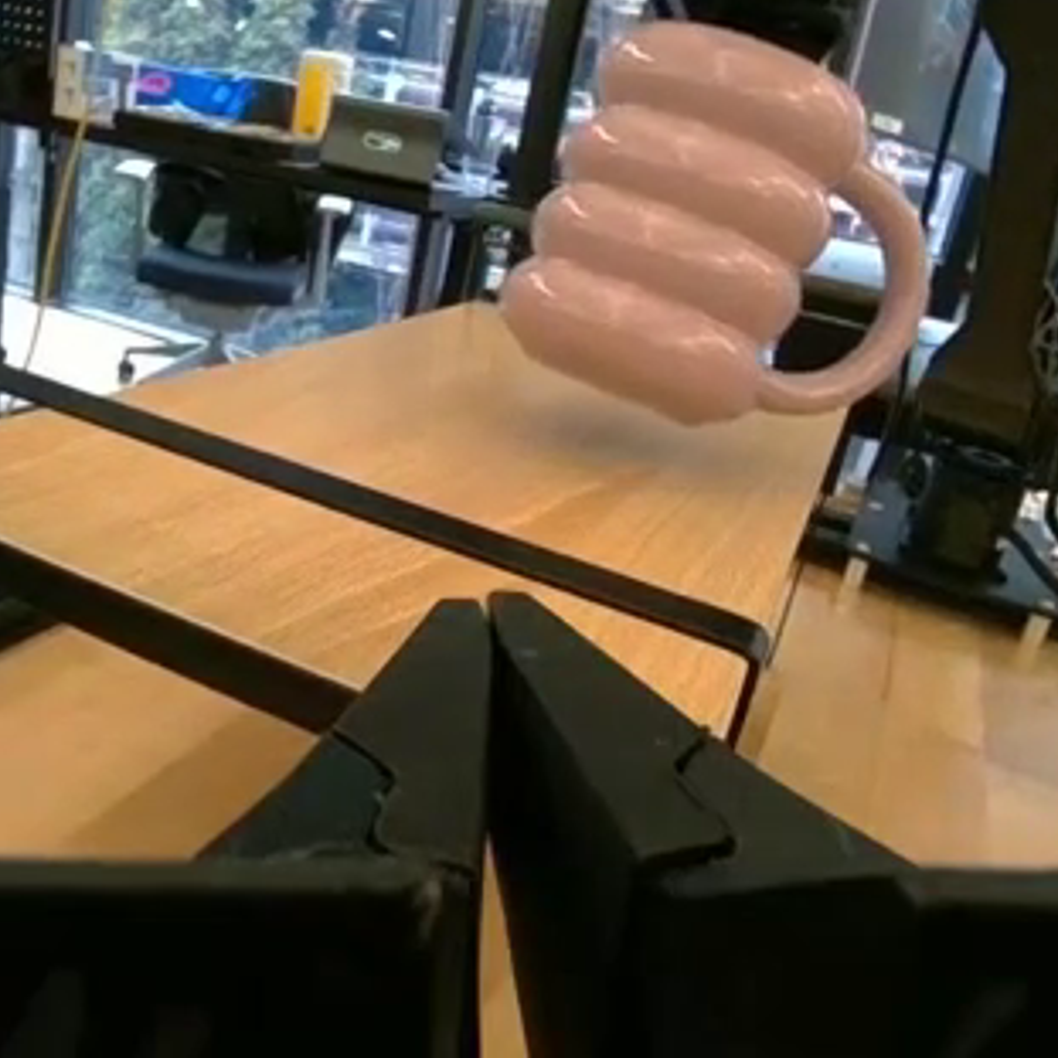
What depth does the camera see the mug at pixel x=682, y=226 at?
1) 30.2 cm
2) 14.6 cm
=> 1)
the mug at pixel x=682, y=226 how wide
1) 6.5 cm
2) 3.9 cm
3) 2.3 cm
4) 11.0 cm
=> 4)
